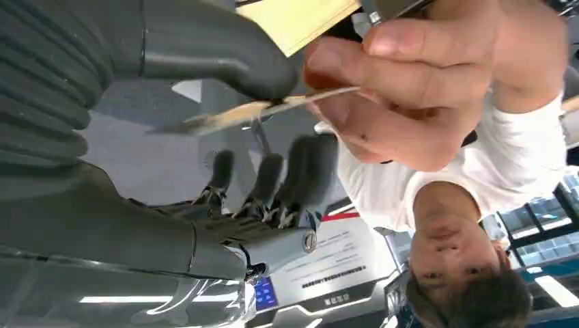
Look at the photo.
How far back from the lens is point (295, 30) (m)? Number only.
0.484
